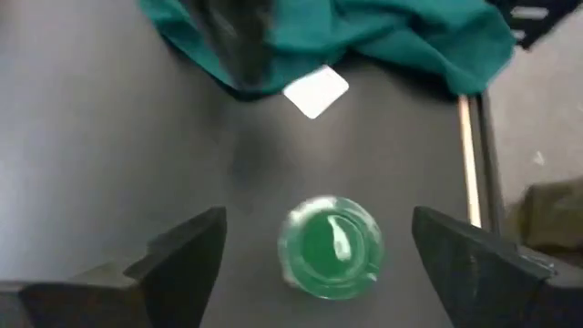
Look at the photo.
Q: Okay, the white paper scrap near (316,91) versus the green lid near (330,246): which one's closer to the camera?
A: The green lid
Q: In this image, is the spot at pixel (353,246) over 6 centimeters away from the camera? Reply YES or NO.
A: YES
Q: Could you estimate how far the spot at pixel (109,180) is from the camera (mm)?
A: 253 millimeters
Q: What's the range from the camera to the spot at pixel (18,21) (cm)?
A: 30.0 centimeters
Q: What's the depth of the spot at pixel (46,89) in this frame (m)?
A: 0.278 meters
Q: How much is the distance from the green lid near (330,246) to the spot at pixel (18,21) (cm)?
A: 38.9 centimeters
